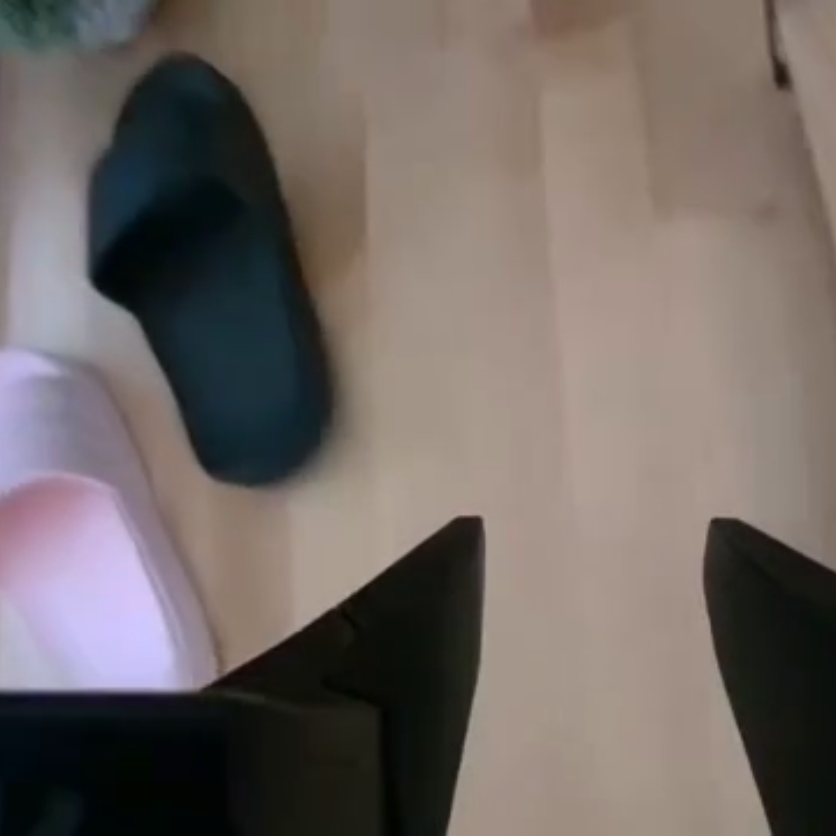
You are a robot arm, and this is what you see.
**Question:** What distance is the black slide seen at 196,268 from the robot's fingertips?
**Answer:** 328 mm

